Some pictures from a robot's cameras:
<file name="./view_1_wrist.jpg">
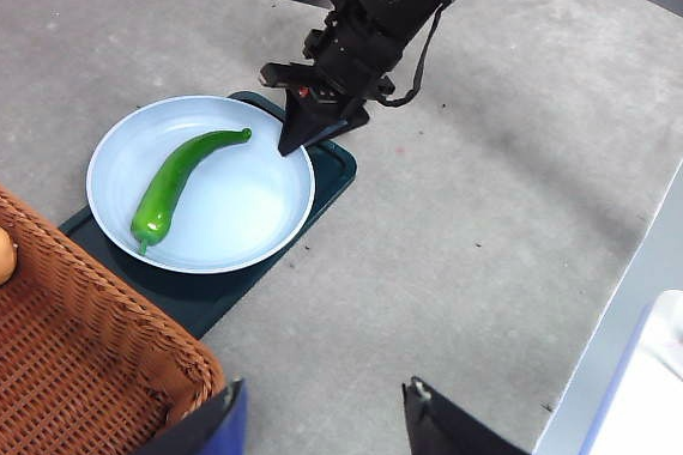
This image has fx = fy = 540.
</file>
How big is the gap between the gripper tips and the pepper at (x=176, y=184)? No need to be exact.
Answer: 41 centimeters.
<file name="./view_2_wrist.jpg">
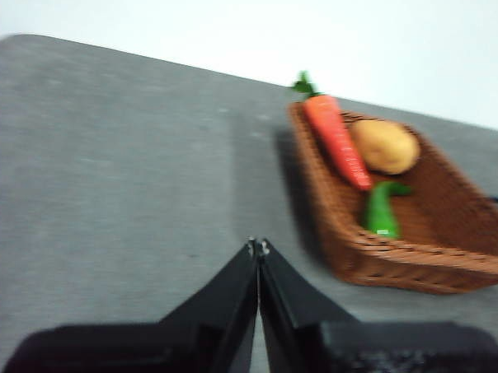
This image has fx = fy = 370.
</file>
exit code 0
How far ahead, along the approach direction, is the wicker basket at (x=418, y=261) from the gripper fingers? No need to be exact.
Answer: 11 centimeters.
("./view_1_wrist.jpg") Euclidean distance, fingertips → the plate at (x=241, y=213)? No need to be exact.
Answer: 40 centimeters.
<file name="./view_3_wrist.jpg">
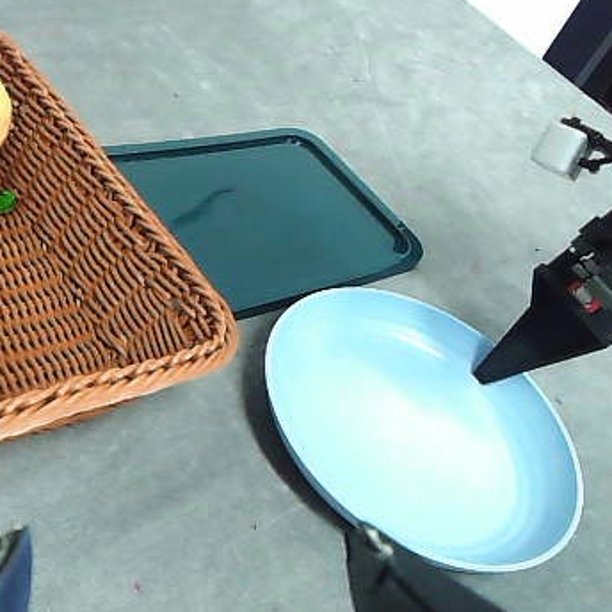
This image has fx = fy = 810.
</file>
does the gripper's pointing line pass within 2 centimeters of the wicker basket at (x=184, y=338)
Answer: No.
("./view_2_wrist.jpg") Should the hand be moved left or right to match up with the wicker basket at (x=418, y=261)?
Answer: Right.
